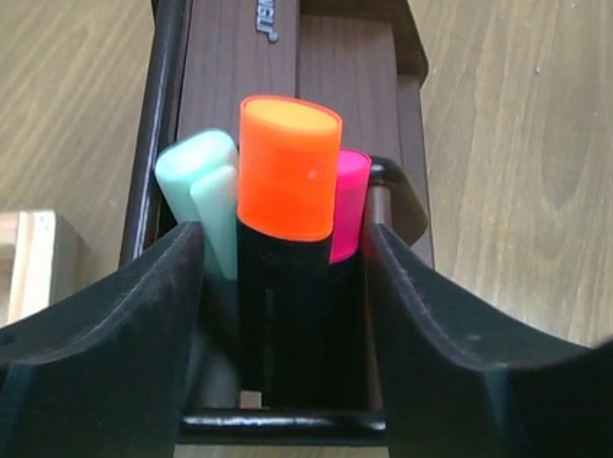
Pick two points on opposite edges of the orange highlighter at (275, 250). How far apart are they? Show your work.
Real size ≈ 2.4 cm
Edge pixels: (237, 248), (330, 255)
Size in the image = sqrt((330 - 237)^2 + (255 - 248)^2) = 93 px
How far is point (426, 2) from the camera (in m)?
0.385
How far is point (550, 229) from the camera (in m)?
0.321
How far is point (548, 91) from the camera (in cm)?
36.2
